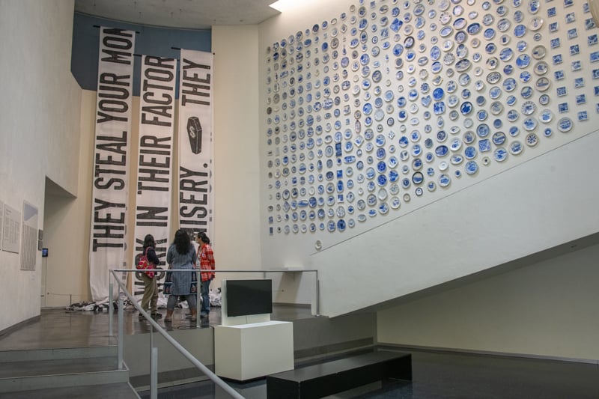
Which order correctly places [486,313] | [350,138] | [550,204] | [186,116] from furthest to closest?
1. [186,116]
2. [350,138]
3. [486,313]
4. [550,204]

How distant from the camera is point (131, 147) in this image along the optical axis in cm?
1184

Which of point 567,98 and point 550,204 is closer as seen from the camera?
point 550,204

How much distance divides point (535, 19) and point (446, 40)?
1.47m

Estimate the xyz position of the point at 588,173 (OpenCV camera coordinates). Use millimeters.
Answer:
(3262, -295, 5680)

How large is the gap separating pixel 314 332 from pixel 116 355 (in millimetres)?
3523

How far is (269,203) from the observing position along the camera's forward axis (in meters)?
11.8

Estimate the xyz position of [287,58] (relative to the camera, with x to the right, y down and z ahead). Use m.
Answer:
(-0.27, -3.26, 11.67)

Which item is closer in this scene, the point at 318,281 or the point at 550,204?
the point at 550,204

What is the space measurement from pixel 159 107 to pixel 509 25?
7694mm

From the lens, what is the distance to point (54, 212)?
11211mm

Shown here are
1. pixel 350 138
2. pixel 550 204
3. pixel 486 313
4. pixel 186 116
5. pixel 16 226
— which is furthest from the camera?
pixel 186 116

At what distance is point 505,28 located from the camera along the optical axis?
8.03m

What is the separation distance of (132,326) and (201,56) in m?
7.55

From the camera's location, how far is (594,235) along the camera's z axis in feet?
19.0

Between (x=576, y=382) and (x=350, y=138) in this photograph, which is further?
(x=350, y=138)

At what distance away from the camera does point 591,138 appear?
224 inches

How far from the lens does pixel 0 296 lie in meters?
6.38

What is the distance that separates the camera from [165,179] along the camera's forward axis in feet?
38.2

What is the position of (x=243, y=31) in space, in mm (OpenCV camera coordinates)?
(-1401, -4213, 12656)

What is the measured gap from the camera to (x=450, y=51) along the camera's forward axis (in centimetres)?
867

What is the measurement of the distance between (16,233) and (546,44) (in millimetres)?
8215

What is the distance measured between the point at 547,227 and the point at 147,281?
5.75 m
